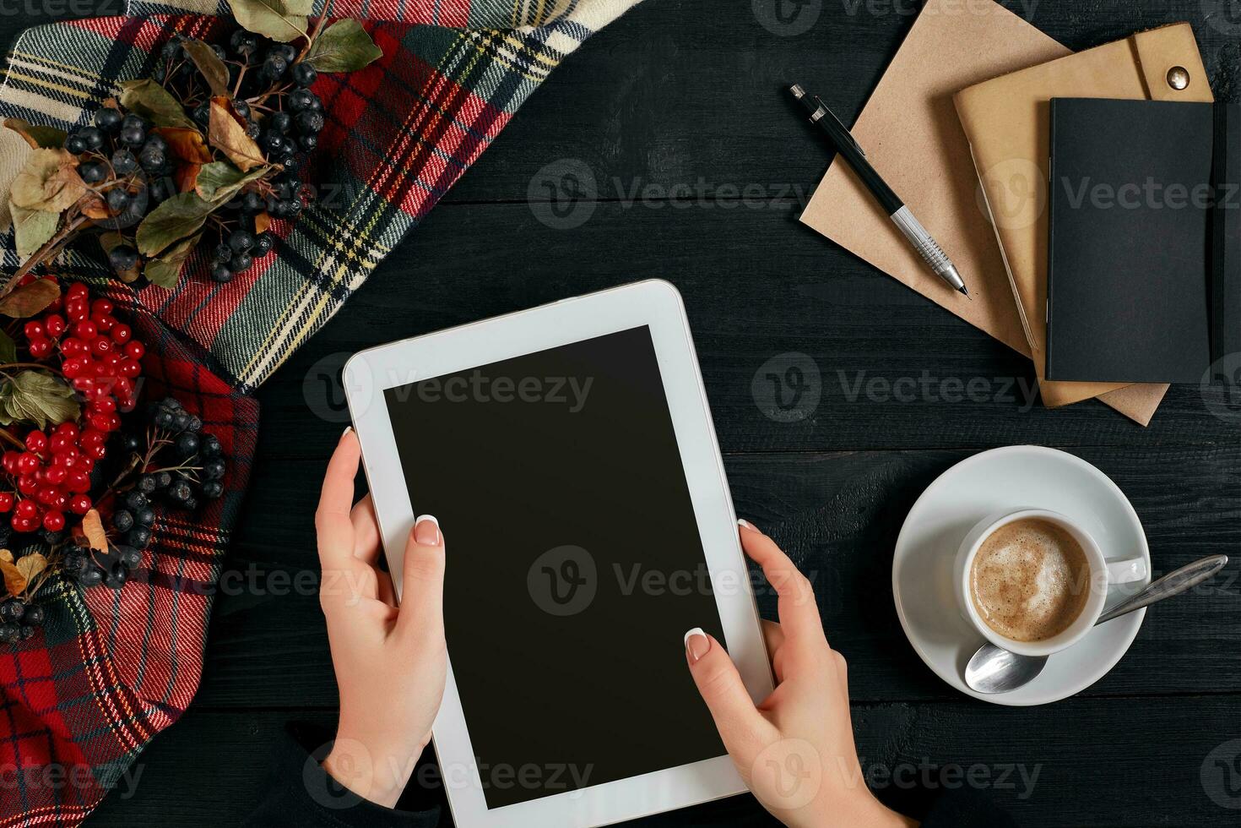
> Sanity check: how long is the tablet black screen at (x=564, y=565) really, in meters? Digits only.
0.200
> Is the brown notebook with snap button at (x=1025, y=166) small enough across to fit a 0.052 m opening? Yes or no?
No
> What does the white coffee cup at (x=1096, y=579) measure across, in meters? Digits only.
0.067
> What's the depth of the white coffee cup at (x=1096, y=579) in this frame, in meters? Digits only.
0.476
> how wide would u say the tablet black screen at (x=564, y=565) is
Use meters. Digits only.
0.120
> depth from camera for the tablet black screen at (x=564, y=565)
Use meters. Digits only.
0.475
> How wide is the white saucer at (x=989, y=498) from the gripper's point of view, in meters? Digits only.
0.130
